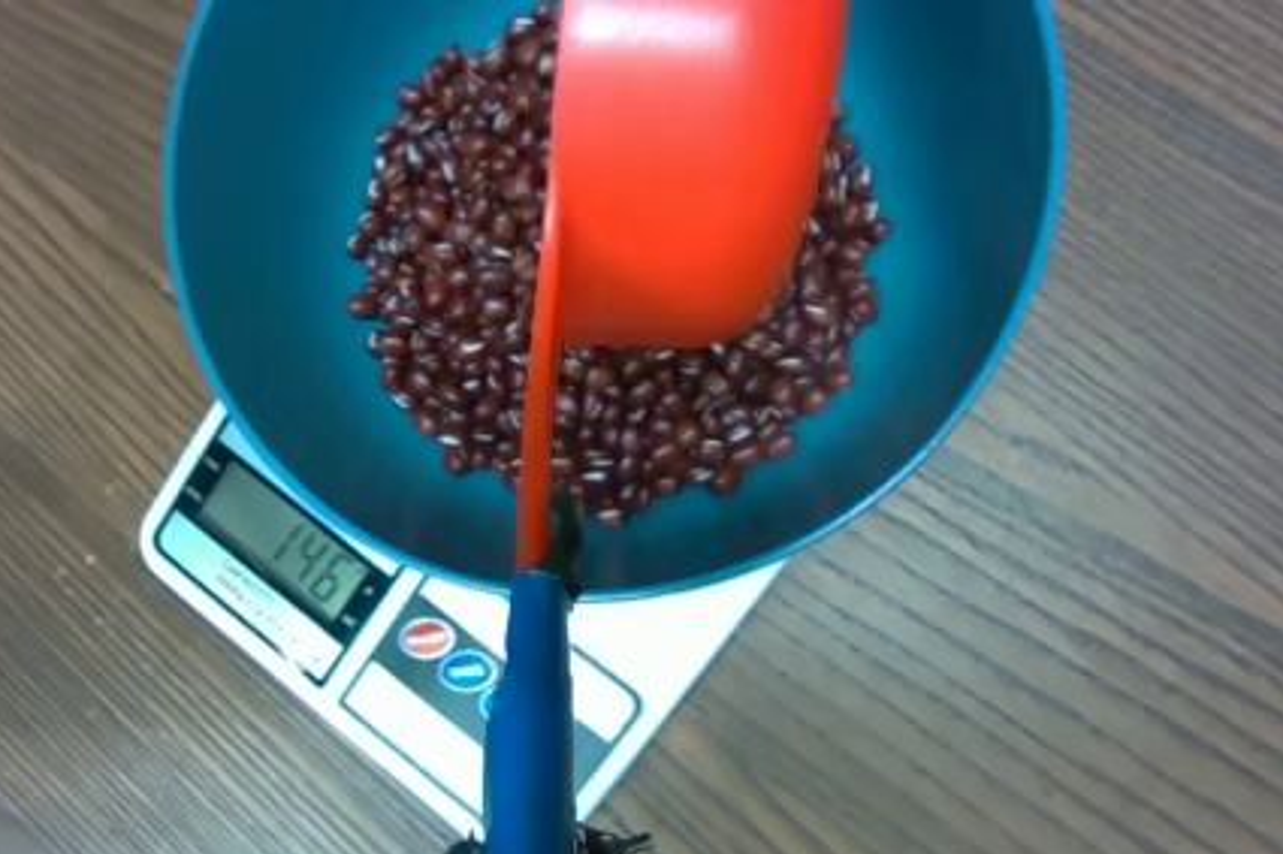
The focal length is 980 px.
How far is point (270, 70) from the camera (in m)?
0.209
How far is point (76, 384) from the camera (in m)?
0.306
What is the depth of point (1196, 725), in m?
0.250
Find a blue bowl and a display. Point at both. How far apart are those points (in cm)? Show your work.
Blue bowl: pixel (294, 76), depth ~ 21.5 cm
Display: pixel (252, 517), depth ~ 27.6 cm
Gap in the image plane ~ 10.0 cm
Depth gap = 27.6 - 21.5 = 6.1 cm
Distance = sqrt(gap in the image plane**2 + depth gap**2) = sqrt(10.0**2 + 6.1**2) = 11.7 cm
